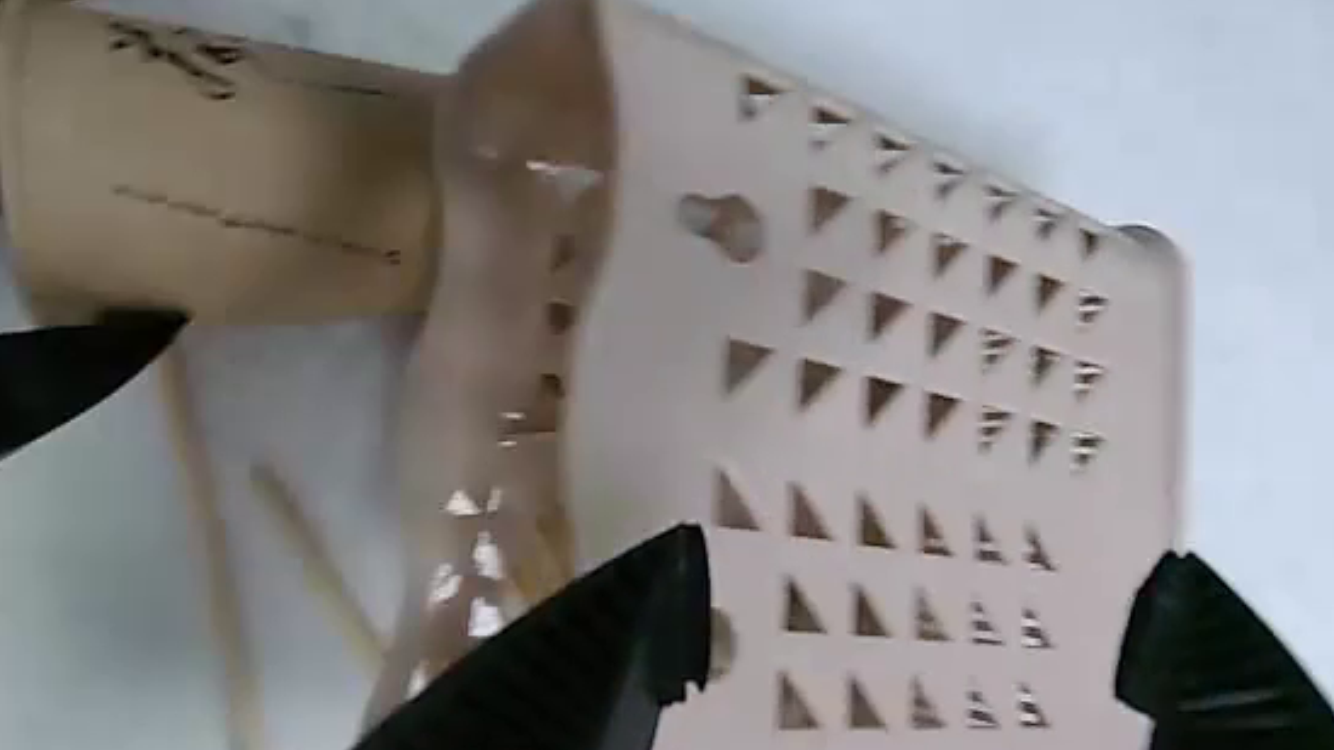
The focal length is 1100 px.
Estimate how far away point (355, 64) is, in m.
0.23
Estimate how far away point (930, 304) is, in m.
0.23
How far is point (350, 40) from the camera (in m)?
0.28
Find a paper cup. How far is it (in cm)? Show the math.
Location: (217, 178)
Endpoints: (214, 37), (214, 321)
Size in pixels = 321 - 37 = 284 px
Actual size ~ 5.6 cm
Depth = focal length * actual size / size in pixels = 1100 * 5.6 / 284 = 21.7 cm
